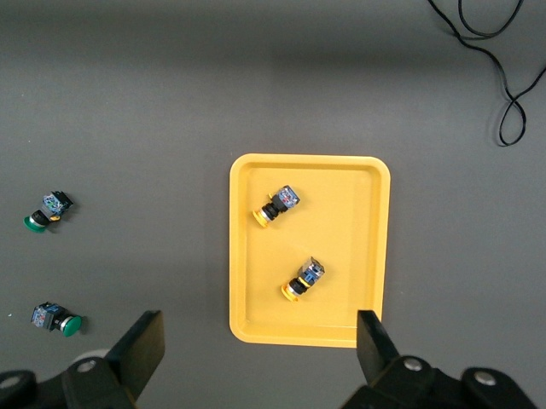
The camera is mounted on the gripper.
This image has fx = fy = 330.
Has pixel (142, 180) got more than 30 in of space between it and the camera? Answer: no
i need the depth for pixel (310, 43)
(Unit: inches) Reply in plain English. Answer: Pixel (310, 43) sits about 21.8 in away.
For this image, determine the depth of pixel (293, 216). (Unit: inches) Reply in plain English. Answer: That's 23.2 in.
